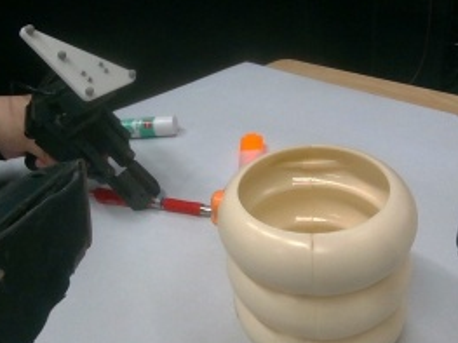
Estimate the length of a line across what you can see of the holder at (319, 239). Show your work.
Physical span ~ 8.5 cm
Edge pixels: (227, 253), (410, 253)
Span in the image = 410 - 227 = 183 px
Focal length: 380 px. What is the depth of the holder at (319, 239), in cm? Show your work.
Distance from the camera = focal length * physical span / span in the image = 380 * 8.5 / 183 = 17.7 cm
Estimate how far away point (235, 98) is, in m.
0.571
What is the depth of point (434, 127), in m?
0.418
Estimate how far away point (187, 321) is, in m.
0.251
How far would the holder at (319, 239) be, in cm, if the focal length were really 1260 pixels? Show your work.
Distance from the camera = focal length * physical span / span in the image = 1260 * 8.5 / 183 = 58.5 cm
